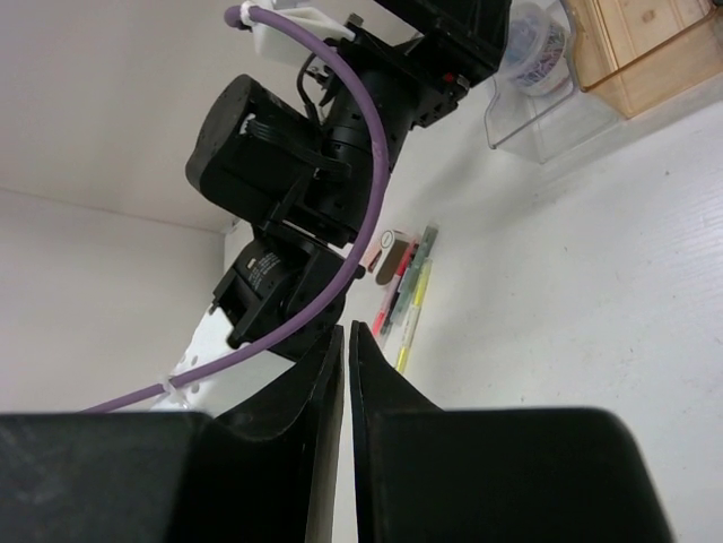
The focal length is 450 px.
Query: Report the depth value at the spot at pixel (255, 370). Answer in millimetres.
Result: 284mm
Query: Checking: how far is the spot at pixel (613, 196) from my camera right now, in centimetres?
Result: 34.1cm
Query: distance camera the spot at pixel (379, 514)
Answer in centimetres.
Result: 3.0cm
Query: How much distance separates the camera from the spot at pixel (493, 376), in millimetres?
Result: 400mm
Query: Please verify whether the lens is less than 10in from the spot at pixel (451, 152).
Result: No
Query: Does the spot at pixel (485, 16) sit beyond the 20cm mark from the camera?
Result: Yes
